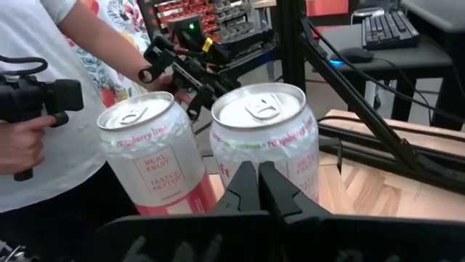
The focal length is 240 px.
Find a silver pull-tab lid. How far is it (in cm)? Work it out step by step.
Location: (133, 116)
Opposite edges: (121, 123), (146, 107)
Apparent span = sqrt((146 - 121)^2 + (123 - 107)^2) = 30 px
Physical span ≈ 2.2 cm
Depth = focal length * physical span / apparent span = 240 * 2.2 / 30 = 17.6 cm
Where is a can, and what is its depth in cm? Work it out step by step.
Location: (149, 144)
Opposite edges: (115, 173), (196, 145)
Apparent span = sqrt((196 - 115)^2 + (173 - 145)^2) = 86 px
Physical span ≈ 5.8 cm
Depth = focal length * physical span / apparent span = 240 * 5.8 / 86 = 16.2 cm
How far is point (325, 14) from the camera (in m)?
3.307
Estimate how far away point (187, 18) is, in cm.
54.2
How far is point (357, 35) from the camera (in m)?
0.992
